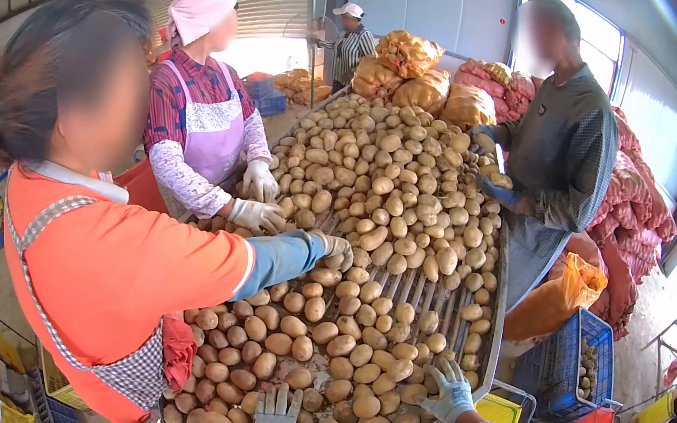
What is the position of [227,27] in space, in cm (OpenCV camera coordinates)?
(-30.7, -55.6, 62.1)

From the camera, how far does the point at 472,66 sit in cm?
259.5

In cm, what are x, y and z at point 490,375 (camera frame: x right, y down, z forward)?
(37.0, 36.9, 47.8)

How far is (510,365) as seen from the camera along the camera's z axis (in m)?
1.221

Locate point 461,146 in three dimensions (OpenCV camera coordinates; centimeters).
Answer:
(39.6, -21.3, 79.4)

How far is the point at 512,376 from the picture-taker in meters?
1.029

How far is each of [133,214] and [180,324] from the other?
0.352m

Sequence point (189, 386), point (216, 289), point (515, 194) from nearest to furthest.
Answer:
point (216, 289), point (189, 386), point (515, 194)

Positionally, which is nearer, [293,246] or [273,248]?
[273,248]

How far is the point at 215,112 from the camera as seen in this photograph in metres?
0.719

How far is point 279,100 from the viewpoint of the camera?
346.8 cm

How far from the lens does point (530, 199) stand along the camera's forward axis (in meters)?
0.696

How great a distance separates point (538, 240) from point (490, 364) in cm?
48.4

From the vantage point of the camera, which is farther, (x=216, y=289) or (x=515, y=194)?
(x=515, y=194)

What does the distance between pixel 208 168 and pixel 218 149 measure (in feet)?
0.228

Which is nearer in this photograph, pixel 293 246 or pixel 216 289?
pixel 216 289

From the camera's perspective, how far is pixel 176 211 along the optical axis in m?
0.850

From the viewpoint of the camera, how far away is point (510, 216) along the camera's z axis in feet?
2.789

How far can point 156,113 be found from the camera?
21.99 inches

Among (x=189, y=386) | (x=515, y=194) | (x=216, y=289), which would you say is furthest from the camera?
(x=515, y=194)

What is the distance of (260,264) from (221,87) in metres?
0.649

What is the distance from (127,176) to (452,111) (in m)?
1.743

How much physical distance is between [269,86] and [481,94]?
2.796 metres
